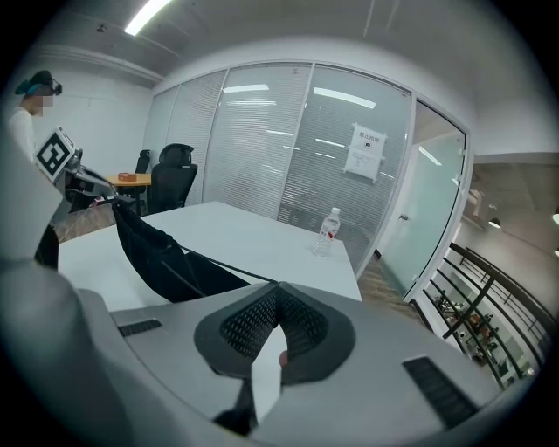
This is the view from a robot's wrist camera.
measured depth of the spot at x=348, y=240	50 inches
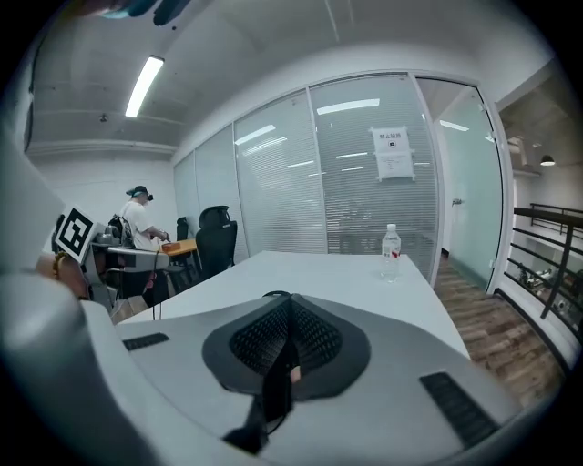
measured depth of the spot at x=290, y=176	54 inches
